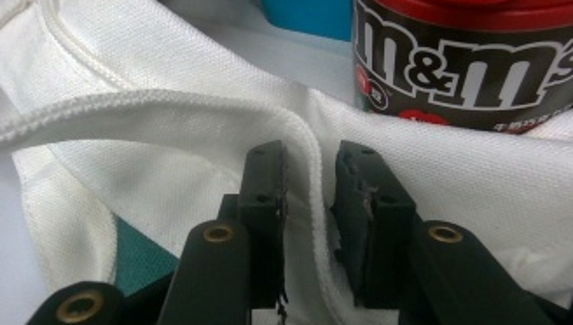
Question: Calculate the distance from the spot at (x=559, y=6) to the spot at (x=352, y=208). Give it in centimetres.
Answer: around 5.2 cm

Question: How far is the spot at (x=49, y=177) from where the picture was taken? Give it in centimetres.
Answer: around 12.1 cm

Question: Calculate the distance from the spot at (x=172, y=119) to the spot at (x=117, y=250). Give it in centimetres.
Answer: around 4.4 cm

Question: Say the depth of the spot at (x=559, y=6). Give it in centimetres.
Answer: around 6.9 cm

